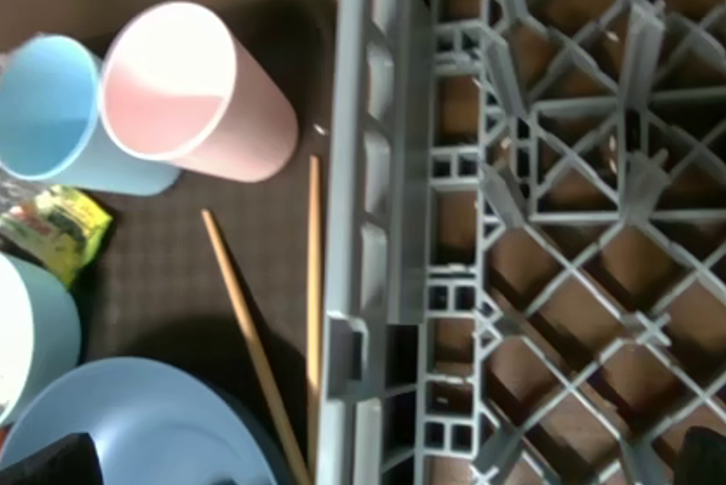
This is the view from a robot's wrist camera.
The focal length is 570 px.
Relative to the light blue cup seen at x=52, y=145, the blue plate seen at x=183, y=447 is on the right in the image.
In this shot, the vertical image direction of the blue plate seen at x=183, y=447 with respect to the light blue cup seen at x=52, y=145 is down.
